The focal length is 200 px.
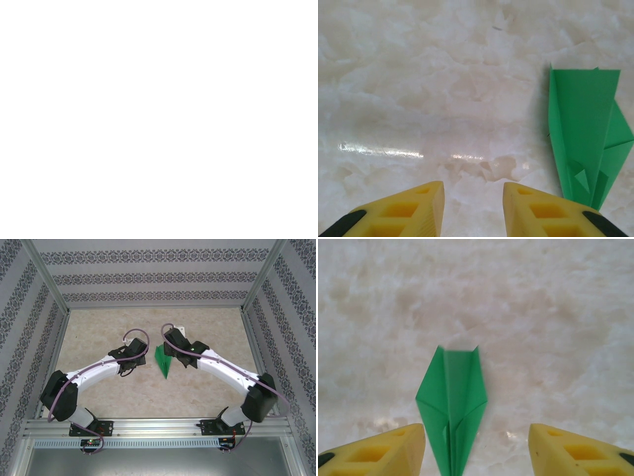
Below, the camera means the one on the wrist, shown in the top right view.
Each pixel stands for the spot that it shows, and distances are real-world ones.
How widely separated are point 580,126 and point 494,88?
9.5cm

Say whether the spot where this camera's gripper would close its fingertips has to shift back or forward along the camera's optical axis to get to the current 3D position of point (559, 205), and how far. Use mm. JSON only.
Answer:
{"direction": "back", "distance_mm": 26}

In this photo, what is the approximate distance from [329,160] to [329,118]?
1.55 inches

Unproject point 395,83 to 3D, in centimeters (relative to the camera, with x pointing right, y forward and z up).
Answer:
(-7.9, 19.8, 3.7)

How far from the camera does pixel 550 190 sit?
21.2cm

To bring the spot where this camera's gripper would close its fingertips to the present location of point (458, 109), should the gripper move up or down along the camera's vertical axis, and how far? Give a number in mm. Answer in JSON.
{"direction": "up", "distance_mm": 46}

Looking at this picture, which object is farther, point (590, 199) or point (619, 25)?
point (619, 25)

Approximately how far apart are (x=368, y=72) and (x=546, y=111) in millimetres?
196

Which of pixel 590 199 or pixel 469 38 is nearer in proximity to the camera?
pixel 590 199

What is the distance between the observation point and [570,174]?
0.654 ft

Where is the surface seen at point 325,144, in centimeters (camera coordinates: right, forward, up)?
(-13.7, 17.9, -2.2)

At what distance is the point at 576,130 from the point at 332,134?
0.236 m

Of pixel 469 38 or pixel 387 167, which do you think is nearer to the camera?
pixel 387 167

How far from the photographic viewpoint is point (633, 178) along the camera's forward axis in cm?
23.3

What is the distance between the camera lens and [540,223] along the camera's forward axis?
0.188 ft

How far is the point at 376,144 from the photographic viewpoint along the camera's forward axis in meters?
0.187

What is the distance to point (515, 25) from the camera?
0.232 meters

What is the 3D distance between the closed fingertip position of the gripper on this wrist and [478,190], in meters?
0.111

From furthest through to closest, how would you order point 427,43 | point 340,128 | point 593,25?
point 593,25, point 427,43, point 340,128

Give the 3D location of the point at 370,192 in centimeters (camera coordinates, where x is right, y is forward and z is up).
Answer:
(-9.6, 18.0, -6.8)

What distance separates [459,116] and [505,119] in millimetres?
50

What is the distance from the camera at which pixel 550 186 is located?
0.212 m

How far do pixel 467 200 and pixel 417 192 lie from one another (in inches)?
5.05

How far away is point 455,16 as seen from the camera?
0.220 m

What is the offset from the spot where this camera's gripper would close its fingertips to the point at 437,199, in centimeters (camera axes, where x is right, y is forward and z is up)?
(-1.5, -1.5, 0.2)

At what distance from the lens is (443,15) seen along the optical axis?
217mm

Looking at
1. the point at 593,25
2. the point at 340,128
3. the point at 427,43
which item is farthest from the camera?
the point at 593,25
